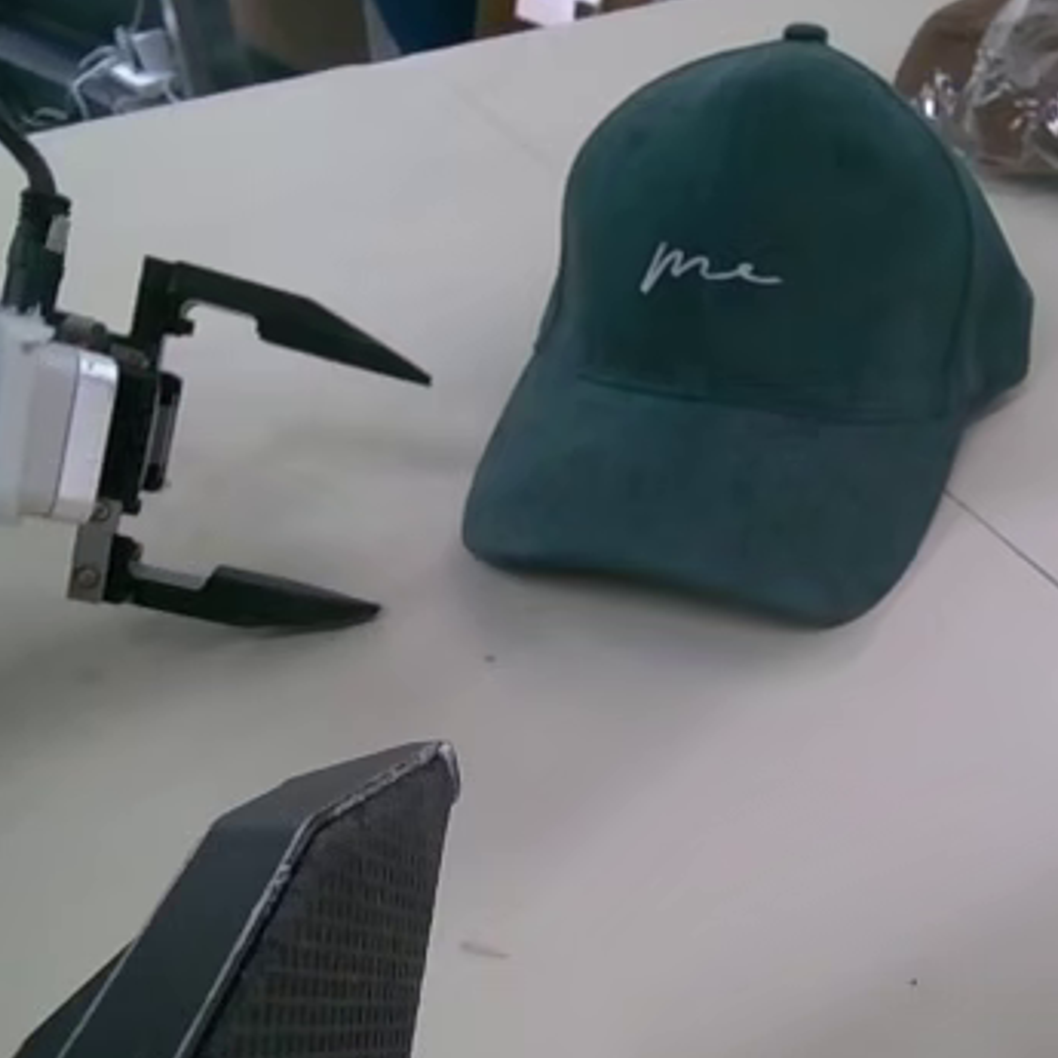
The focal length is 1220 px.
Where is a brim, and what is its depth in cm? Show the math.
Pixel: (786, 516)
Edges: (482, 461), (924, 527)
Size in the image = sqrt((924 - 482)^2 + (527 - 461)^2) = 447 px
Physical size ≈ 15.1 cm
Distance = focal length * physical size / size in the image = 1220 * 15.1 / 447 = 41.2 cm
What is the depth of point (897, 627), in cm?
39.0
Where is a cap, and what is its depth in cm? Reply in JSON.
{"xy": [792, 302], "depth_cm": 40.1}
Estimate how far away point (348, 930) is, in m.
0.077
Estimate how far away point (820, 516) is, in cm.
39.9
